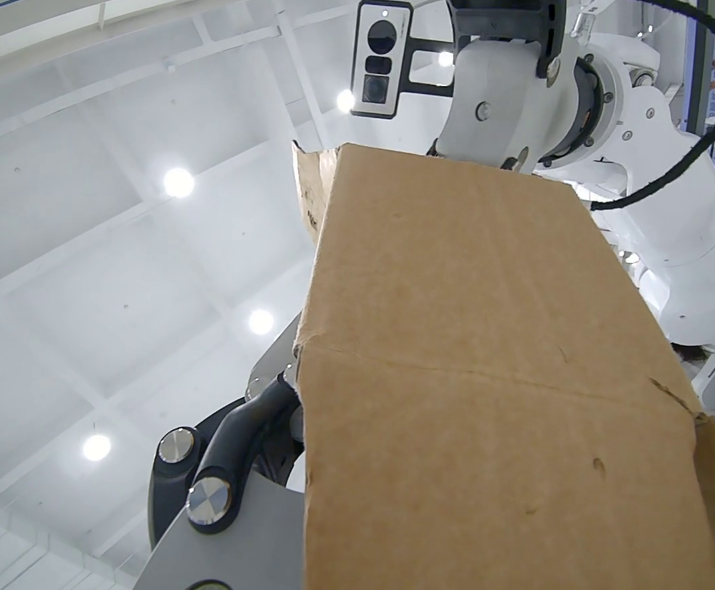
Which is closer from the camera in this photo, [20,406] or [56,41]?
[56,41]

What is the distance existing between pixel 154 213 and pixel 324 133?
2.26 metres

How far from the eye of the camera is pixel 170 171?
345.5cm

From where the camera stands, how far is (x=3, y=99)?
2526mm

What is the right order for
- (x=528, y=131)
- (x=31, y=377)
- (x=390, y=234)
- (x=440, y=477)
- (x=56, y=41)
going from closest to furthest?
(x=440, y=477) < (x=390, y=234) < (x=528, y=131) < (x=56, y=41) < (x=31, y=377)

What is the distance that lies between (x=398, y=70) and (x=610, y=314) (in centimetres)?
20.3

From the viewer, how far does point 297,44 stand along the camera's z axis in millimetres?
3577

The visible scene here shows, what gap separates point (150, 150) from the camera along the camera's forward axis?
331.6cm

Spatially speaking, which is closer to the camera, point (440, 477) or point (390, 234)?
point (440, 477)

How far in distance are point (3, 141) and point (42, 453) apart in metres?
3.63

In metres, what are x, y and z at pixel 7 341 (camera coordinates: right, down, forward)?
(-3.889, 0.527, 3.161)

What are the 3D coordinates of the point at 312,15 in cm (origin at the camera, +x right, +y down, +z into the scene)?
(-56.8, -330.4, 354.4)

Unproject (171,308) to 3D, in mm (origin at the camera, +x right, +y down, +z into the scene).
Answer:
(-2402, 195, 3895)

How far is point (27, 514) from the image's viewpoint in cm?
372.4

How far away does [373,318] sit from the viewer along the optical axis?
0.06 meters

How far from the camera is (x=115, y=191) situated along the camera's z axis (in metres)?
3.31

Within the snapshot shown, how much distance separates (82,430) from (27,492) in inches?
43.90

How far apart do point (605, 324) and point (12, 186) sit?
459.3 centimetres

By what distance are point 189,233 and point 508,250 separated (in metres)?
4.28

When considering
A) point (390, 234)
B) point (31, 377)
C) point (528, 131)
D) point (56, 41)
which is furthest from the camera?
point (31, 377)

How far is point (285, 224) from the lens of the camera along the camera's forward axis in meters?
4.17

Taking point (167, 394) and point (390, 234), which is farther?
point (167, 394)

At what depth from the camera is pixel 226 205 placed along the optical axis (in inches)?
149.95
